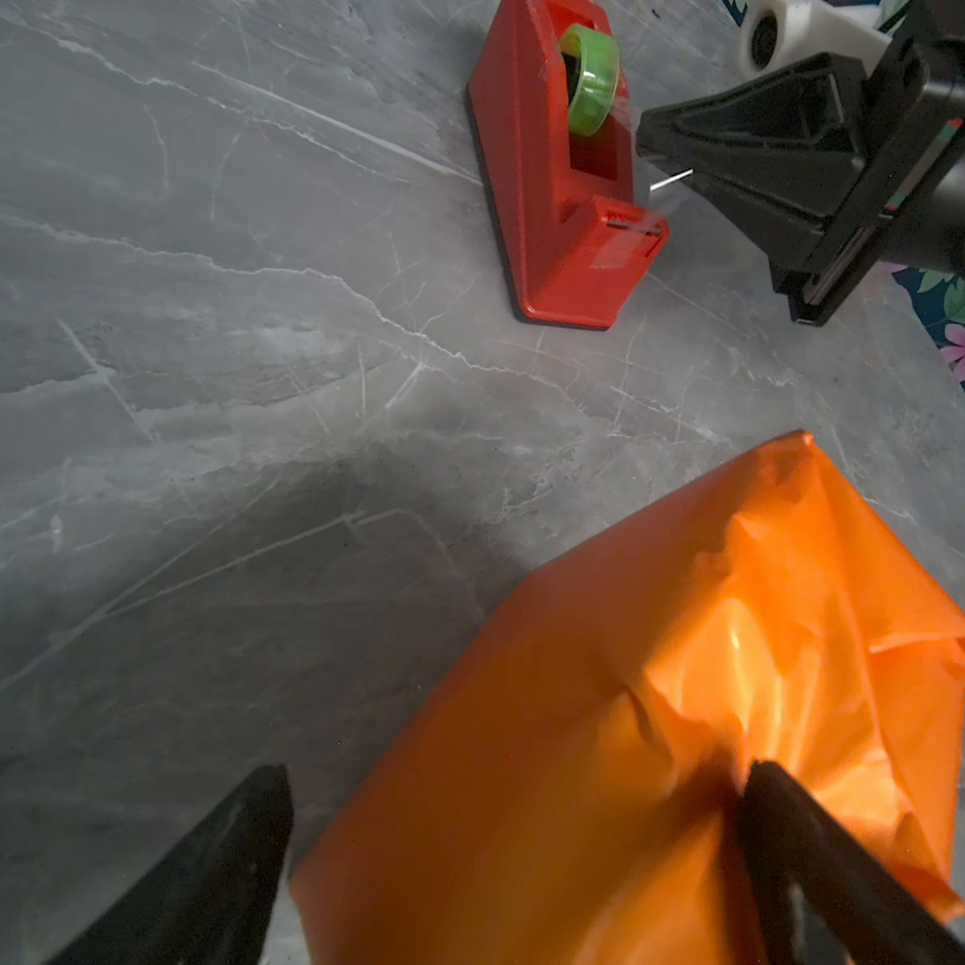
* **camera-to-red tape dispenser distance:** 24.7 cm
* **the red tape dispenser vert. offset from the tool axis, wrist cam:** up by 12.9 cm
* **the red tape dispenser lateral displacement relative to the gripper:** right by 1.0 cm
